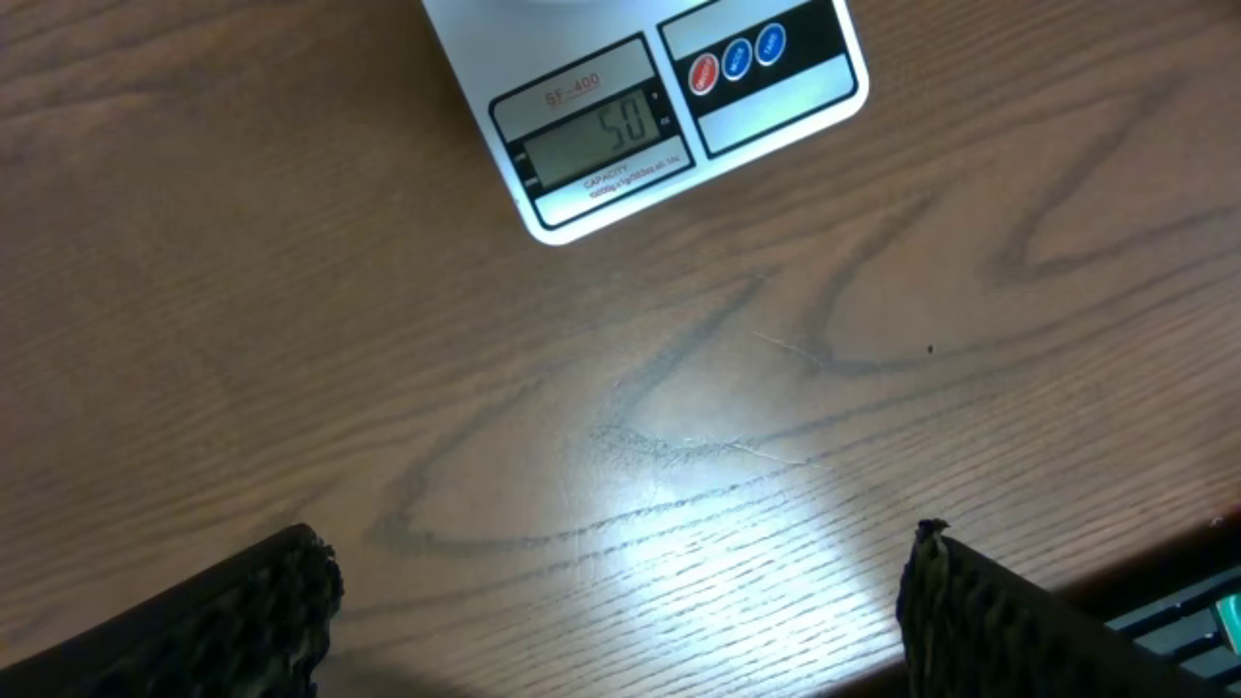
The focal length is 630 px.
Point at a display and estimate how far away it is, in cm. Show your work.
Location: (613, 128)
Opposite edges: (533, 167), (650, 112)
Size in the image = √((650 - 533)² + (167 - 112)²) = 129 px
Actual size ≈ 5.2 cm
Depth = focal length · actual size / size in the image = 630 · 5.2 / 129 = 25.4 cm
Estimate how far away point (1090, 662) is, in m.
0.06
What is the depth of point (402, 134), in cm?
26.9
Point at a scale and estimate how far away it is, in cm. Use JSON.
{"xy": [635, 94], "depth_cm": 24.9}
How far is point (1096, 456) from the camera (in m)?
0.29
